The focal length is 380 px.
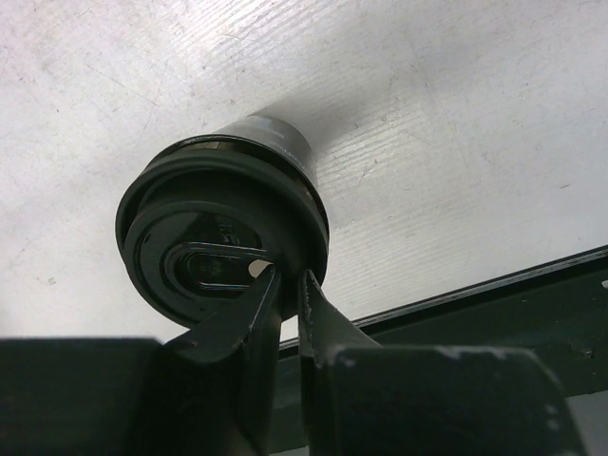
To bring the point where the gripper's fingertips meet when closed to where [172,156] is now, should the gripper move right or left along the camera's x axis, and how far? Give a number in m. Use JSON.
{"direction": "left", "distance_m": 0.042}

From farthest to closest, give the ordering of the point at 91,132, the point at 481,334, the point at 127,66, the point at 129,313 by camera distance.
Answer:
1. the point at 129,313
2. the point at 481,334
3. the point at 91,132
4. the point at 127,66

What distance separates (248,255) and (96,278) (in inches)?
9.34

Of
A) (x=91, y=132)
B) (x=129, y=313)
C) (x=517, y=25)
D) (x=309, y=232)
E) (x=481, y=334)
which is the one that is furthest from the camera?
(x=129, y=313)

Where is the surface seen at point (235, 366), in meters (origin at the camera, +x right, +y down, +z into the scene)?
(-0.011, 0.023, 0.064)

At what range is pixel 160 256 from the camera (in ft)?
0.482

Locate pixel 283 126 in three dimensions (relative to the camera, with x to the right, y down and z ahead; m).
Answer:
(-0.011, -0.061, 0.217)

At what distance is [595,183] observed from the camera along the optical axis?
0.769 ft

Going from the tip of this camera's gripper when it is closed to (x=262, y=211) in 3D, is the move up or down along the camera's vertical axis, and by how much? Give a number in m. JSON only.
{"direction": "up", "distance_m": 0.025}

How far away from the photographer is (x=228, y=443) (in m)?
0.070

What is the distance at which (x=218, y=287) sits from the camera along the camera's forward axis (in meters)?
0.159

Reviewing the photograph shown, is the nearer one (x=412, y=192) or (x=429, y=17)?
(x=429, y=17)

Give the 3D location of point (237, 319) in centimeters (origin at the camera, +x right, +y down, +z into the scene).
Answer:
(-1.5, 2.1, 9.0)

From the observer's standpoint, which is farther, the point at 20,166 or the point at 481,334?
the point at 481,334

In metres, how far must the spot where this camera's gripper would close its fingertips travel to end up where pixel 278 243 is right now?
0.018

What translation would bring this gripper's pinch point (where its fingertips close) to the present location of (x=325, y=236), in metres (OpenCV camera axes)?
(0.014, -0.016, 0.001)

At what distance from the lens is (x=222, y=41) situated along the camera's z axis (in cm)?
21.4

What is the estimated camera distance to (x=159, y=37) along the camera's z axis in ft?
0.709

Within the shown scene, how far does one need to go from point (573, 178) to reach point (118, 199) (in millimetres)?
311

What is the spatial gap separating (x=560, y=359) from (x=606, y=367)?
0.127 ft

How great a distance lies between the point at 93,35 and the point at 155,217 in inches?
6.14

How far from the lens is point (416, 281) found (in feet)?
0.942

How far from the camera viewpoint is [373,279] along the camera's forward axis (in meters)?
0.290

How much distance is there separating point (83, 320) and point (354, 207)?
275mm

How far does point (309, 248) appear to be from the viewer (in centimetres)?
14.9

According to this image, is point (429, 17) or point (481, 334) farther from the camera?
point (481, 334)

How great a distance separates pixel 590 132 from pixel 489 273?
111mm
